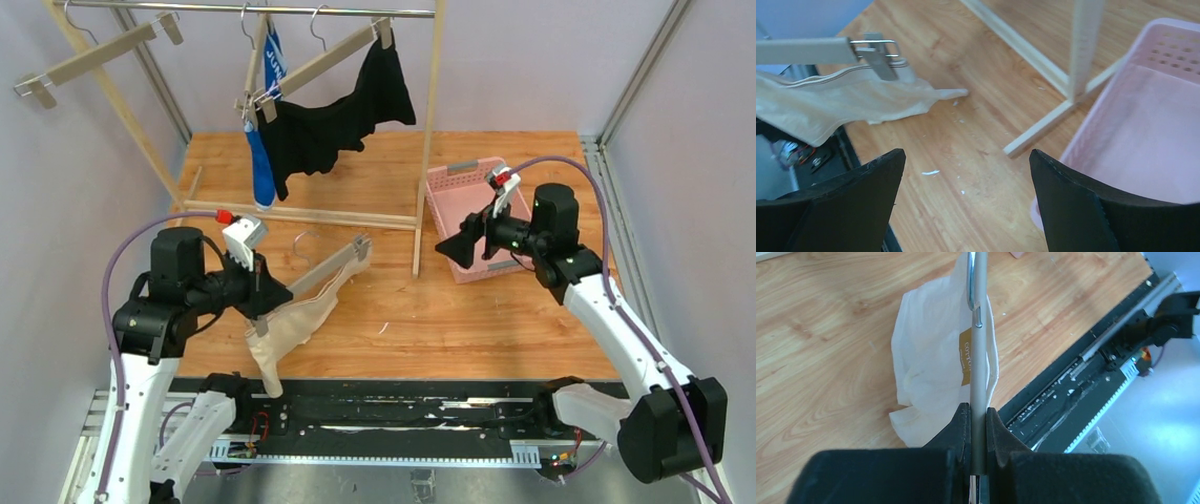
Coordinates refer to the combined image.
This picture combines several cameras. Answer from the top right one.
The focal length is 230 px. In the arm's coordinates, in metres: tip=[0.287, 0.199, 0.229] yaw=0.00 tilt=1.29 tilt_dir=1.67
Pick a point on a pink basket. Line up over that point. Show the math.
Pink basket: pixel (1153, 126)
Where the gripper would land: (1016, 191)
Offset right in the image ~ 0.197 m
Offset up in the image ~ 0.080 m
Image right, in the arm's axes = (cos(yaw), sin(yaw)) = (cos(0.00), sin(0.00)) = (1.000, 0.000)
Image up, in the arm's axes = (-sin(yaw), cos(yaw)) = (0.000, 1.000)
Move = offset right * image right + offset up * image up = 0.197 * (1.000, 0.000) + 0.080 * (0.000, 1.000) = (0.197, 0.080) m
New position = tip + move = (0.287, 0.199) + (0.197, 0.080) = (0.484, 0.279) m
Length of the move = sqrt(0.197**2 + 0.080**2) = 0.213 m
Lined up before the move (within 0.02 m)? 0.213 >= 0.02, so no
